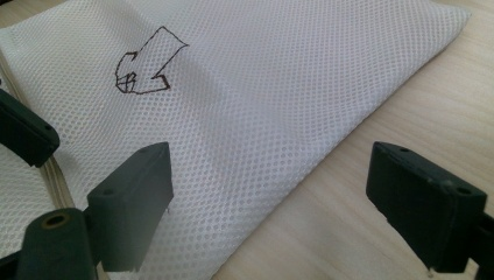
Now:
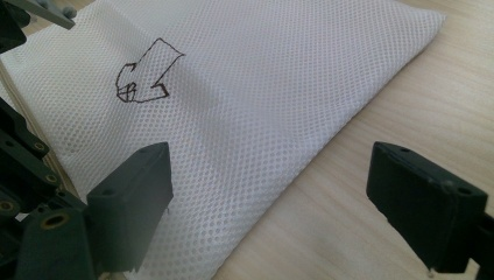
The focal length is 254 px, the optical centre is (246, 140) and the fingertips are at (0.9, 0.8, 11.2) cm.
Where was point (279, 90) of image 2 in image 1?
[286, 87]
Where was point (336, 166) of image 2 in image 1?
[349, 169]
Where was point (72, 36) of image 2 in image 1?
[72, 21]
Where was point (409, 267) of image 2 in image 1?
out of view
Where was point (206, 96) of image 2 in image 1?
[209, 90]
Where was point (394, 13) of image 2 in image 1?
[414, 8]
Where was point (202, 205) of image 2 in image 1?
[198, 207]
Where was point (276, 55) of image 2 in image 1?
[285, 49]
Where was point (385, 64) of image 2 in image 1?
[401, 64]
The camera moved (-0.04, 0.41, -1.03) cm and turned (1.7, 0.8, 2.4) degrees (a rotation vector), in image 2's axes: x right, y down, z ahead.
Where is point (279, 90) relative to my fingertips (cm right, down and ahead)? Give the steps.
In image 1: (286, 87)
Lens distortion: small
Without the rotation = (286, 87) rotated by (-1.7, -0.8, -2.4) degrees = (280, 93)
Disparity in y = 93 - 90 = 3 px, too small to triangulate
Estimated depth ~ 19.1 cm
Right of the camera = (x - centre x) * depth / focal length = (279 - 246) * 19.1 / 254 = 2.5 cm
Down from the camera = (y - centre y) * depth / focal length = (90 - 140) * 19.1 / 254 = -3.8 cm
From the fingertips = (right, down, depth) - fingertips = (2.5, -3.8, 19.1) - (0.9, 0.8, 11.2) = (1.6, -4.6, 7.9) cm
Would closing now pinch that exact spot? no
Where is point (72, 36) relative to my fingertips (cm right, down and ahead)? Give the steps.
In image 1: (72, 21)
Lens distortion: small
Without the rotation = (72, 21) rotated by (-1.7, -0.8, -2.4) degrees = (64, 36)
Disparity in x = 64 - 72 = -8 px, too small to triangulate
Estimated depth ~ 25.2 cm
Right of the camera ~ -17.4 cm
Down from the camera ~ -10.4 cm
From the fingertips = (right, down, depth) - fingertips = (-17.4, -10.4, 25.2) - (0.9, 0.8, 11.2) = (-18.3, -11.2, 14.0) cm
Would closing now pinch that exact spot? no
